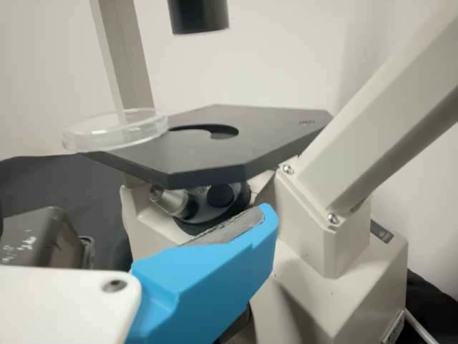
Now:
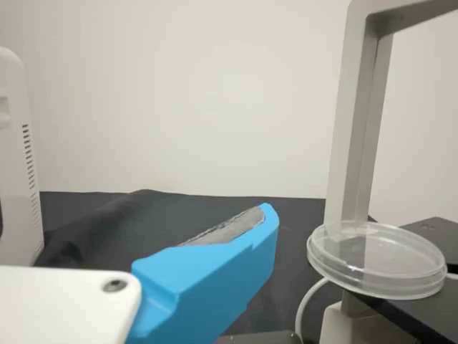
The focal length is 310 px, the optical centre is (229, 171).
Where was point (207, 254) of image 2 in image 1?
on the gripper
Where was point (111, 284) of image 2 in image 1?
on the gripper
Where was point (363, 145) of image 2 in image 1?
[126, 46]
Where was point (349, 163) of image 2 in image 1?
[116, 64]
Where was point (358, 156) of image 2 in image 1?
[124, 57]
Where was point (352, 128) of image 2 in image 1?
[107, 29]
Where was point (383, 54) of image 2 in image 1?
out of view
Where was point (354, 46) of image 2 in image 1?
out of view
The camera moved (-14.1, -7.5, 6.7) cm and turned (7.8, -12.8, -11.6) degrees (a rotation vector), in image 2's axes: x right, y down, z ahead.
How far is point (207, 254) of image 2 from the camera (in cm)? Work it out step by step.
Same point in image 1: it moves with the camera, so can't triangulate
Estimated depth ≈ 8.4 cm
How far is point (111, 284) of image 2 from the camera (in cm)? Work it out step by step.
Same point in image 1: it moves with the camera, so can't triangulate
Estimated depth ≈ 6.6 cm
